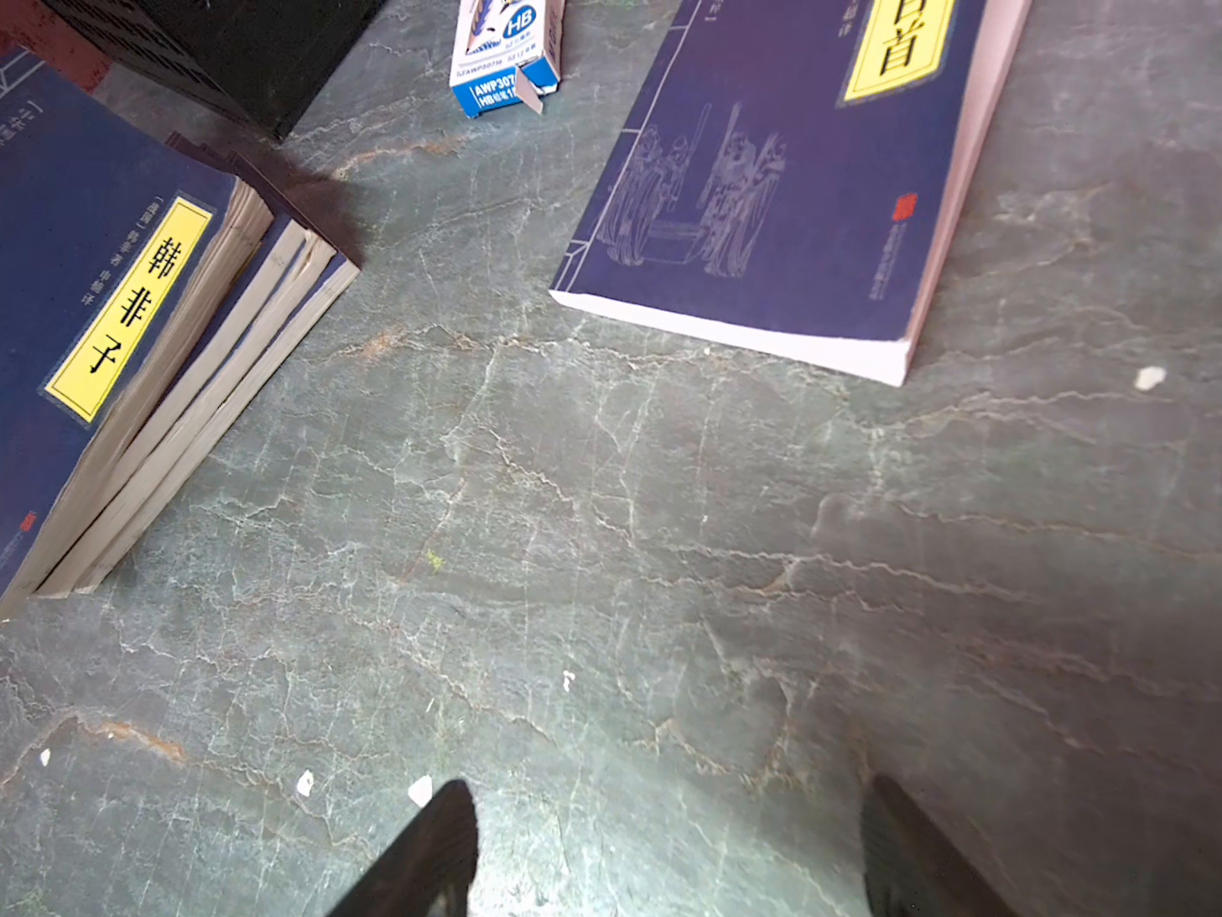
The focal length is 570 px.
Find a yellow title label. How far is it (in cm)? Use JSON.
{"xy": [83, 382], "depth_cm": 22.8}
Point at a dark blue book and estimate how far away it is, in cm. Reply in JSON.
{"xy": [771, 215], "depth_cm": 18.8}
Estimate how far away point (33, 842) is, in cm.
22.9
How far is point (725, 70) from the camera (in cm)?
21.9
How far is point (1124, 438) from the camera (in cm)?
15.0
